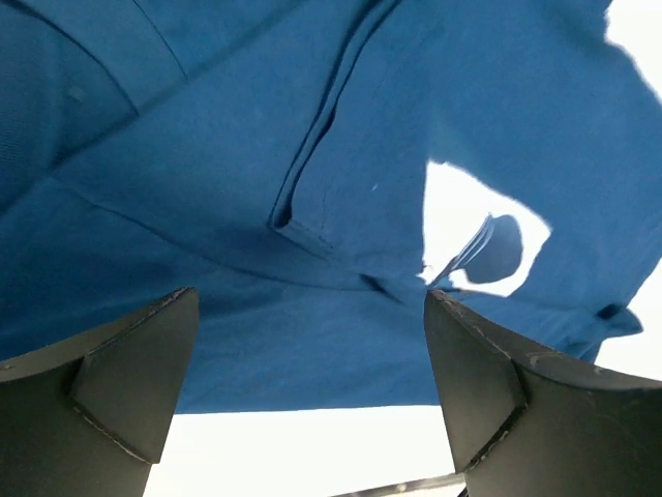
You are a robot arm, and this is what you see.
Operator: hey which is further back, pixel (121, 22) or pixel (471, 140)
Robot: pixel (471, 140)
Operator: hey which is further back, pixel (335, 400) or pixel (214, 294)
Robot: pixel (335, 400)
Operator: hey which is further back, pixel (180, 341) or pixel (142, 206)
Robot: pixel (142, 206)
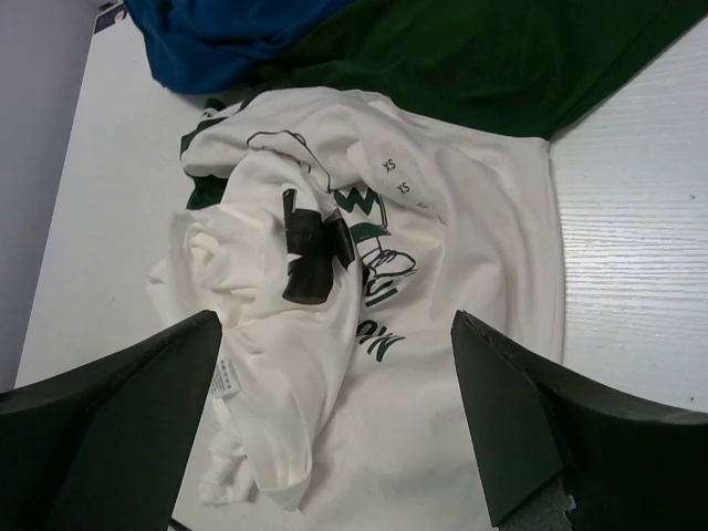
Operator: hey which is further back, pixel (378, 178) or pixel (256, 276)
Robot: pixel (256, 276)
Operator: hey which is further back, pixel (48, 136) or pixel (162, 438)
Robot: pixel (48, 136)
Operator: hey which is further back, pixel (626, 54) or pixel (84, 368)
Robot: pixel (626, 54)
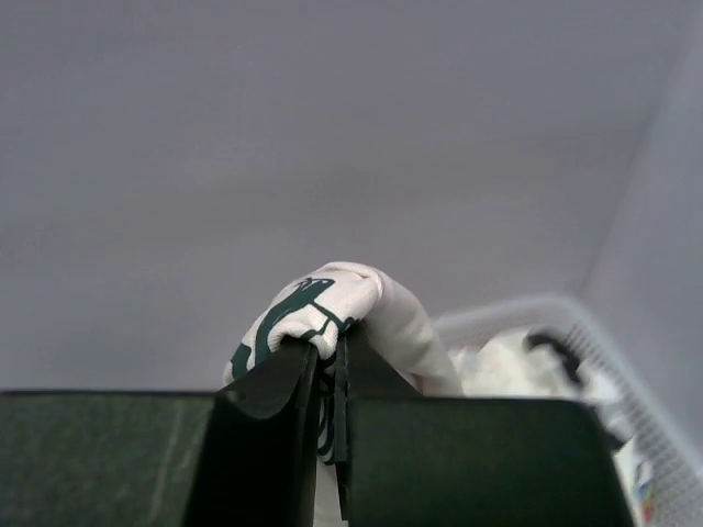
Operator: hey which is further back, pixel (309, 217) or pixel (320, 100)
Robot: pixel (309, 217)
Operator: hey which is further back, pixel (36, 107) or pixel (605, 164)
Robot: pixel (605, 164)
